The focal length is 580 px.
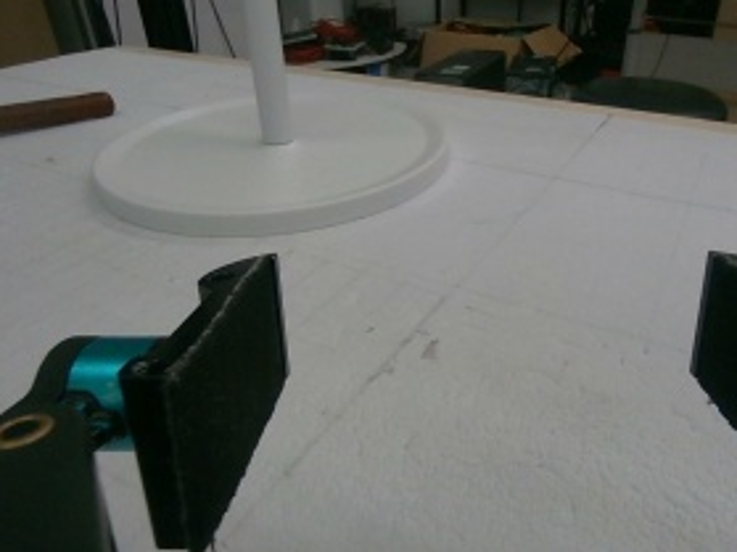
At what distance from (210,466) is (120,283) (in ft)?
0.646

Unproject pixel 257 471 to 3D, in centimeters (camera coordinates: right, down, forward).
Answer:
(-3.0, 5.4, 16.5)

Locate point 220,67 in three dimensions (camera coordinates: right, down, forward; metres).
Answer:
(-0.148, -0.211, 0.594)

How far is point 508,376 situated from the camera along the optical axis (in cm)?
18.8

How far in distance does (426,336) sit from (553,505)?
7.7 cm

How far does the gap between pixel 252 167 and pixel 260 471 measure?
0.200 m

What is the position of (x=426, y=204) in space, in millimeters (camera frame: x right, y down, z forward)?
(31, -37, 299)

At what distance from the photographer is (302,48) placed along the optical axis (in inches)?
117.30

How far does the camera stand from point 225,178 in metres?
0.314

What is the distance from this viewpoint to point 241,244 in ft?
0.902

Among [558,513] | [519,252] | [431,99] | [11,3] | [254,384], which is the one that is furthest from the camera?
[11,3]

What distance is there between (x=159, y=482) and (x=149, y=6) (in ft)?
5.320

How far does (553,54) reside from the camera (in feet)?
8.386

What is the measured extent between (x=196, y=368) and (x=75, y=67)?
65.6cm

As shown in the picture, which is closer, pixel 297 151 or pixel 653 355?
pixel 653 355

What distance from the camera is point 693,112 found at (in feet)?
3.391

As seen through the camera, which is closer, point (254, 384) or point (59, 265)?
point (254, 384)

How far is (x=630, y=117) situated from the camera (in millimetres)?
399

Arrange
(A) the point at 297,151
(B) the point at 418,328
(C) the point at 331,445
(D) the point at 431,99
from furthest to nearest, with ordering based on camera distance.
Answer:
(D) the point at 431,99
(A) the point at 297,151
(B) the point at 418,328
(C) the point at 331,445

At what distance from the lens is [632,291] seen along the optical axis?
0.728 ft

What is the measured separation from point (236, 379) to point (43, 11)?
2.174 meters

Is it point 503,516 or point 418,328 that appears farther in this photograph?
point 418,328

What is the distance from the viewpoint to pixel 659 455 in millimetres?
156
